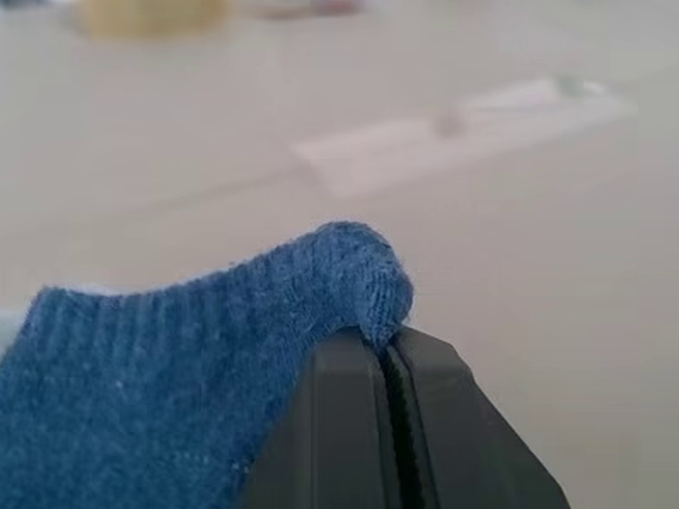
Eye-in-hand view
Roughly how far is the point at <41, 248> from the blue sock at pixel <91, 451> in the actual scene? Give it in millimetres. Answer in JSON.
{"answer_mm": 159}
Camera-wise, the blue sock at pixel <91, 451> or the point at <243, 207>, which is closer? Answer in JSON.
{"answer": "blue sock at pixel <91, 451>"}
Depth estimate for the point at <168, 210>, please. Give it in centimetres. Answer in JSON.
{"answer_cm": 27.2}
